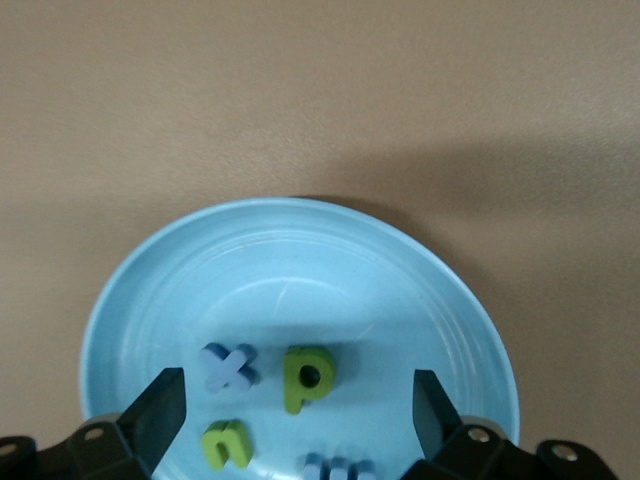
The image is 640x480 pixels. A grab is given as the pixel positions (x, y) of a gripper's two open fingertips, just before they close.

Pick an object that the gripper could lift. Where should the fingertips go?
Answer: [[265, 373], [358, 384]]

